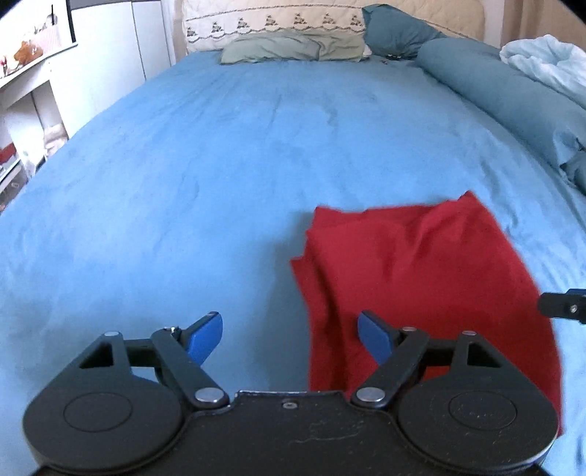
1. Please verify whether the lens is less than 8 centimeters from the red garment at (414, 278). If it isn't there, say 'n/a'.
No.
2. Say which is more distant from the camera: pixel (68, 272) or pixel (378, 165).
Pixel (378, 165).
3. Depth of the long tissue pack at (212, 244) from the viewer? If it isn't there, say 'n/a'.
n/a
4. Give the pixel coordinates of a blue bedsheet. If it isn't there, say 'n/a'.
(183, 165)
5. What's the depth of pixel (197, 232) in this frame?
26.9 centimeters.
